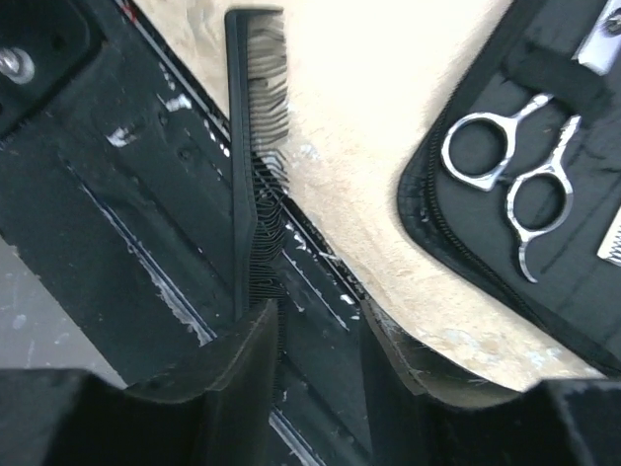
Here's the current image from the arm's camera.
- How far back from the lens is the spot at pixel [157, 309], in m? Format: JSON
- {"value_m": 0.195}
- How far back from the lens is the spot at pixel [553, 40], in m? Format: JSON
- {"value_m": 0.156}
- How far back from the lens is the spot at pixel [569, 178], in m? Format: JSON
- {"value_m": 0.163}
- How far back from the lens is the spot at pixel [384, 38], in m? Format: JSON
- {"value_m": 0.171}
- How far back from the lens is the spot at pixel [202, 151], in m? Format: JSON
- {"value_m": 0.185}
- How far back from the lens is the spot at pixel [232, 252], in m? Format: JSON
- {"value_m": 0.190}
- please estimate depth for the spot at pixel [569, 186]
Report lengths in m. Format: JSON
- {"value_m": 0.160}
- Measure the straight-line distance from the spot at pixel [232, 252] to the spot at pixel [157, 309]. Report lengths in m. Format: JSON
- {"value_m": 0.044}
